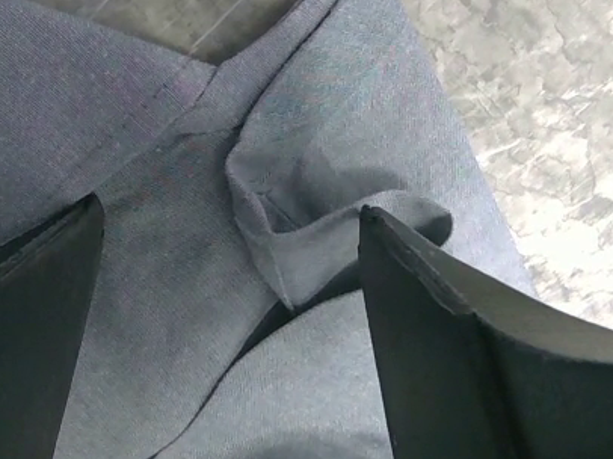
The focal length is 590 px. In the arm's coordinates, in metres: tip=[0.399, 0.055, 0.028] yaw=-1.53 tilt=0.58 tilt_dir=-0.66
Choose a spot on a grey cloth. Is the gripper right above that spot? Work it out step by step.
Grey cloth: at (234, 171)
Spot straight below the gripper: (213, 193)
Error right in the image ≈ 0.005 m
Error up in the image ≈ 0.008 m
Image right, in the arm's axes = (cos(yaw), sin(yaw)) = (cos(-1.53), sin(-1.53)) = (0.041, -0.999)
Image up, in the arm's axes = (-sin(yaw), cos(yaw)) = (0.999, 0.041)
Move = error right × image right + error up × image up = 0.005 × (0.041, -0.999) + 0.008 × (0.999, 0.041) = (0.008, -0.005) m
New position = tip + move = (0.399, 0.055) + (0.008, -0.005) = (0.407, 0.050) m
Distance to move = √(0.008² + (-0.005)²) = 0.009 m
Lined up (within 0.02 m)? 0.009 < 0.02, so yes
